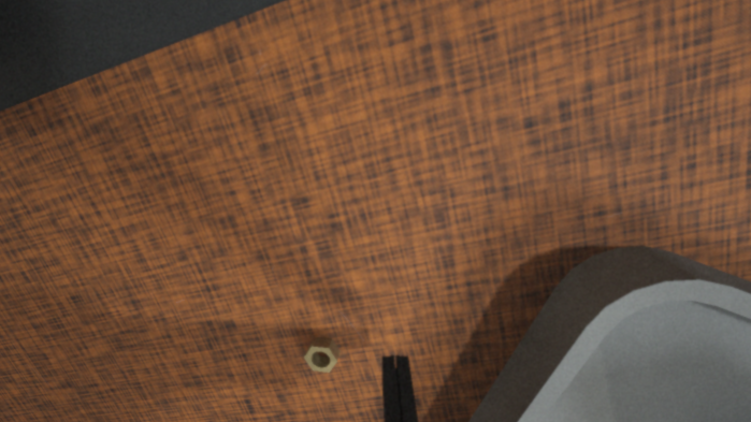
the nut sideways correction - 0.031 m left
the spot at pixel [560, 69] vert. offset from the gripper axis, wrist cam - 0.103 m up
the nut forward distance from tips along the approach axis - 0.019 m
